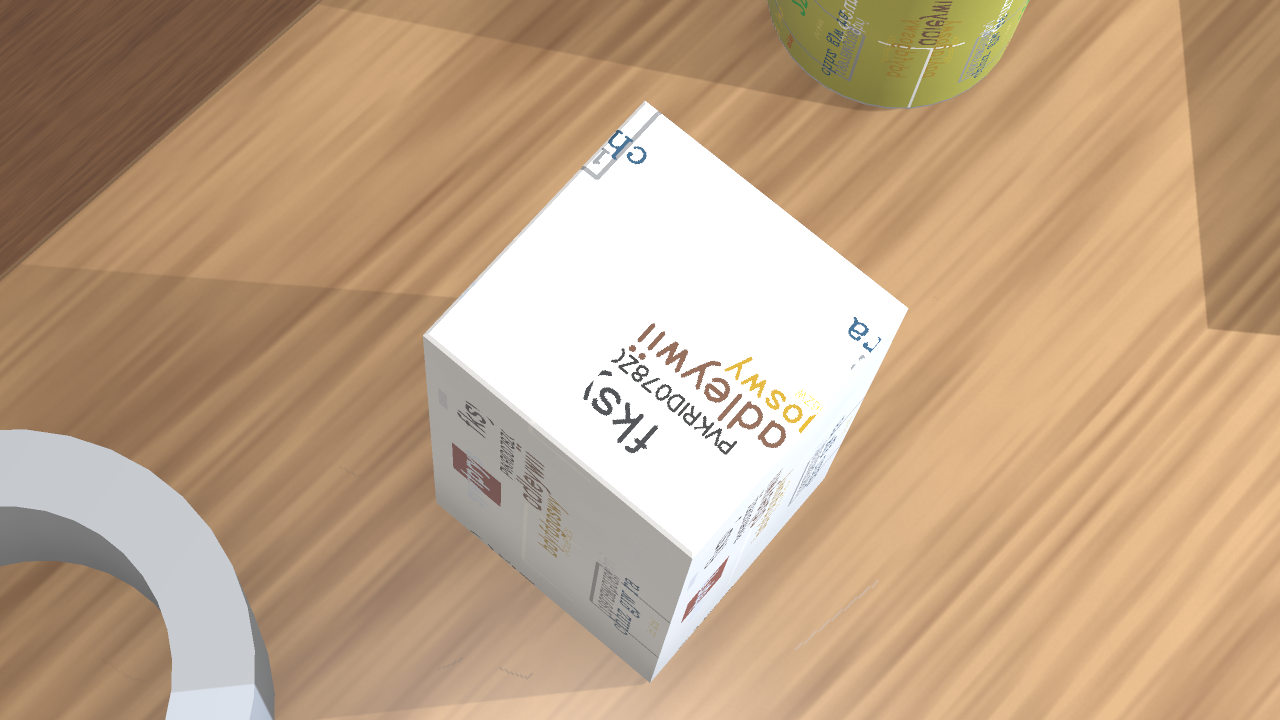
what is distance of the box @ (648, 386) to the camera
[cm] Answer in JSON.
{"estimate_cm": 43.5}
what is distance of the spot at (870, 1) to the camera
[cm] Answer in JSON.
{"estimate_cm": 53.9}
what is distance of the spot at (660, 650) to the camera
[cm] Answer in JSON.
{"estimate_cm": 50.3}
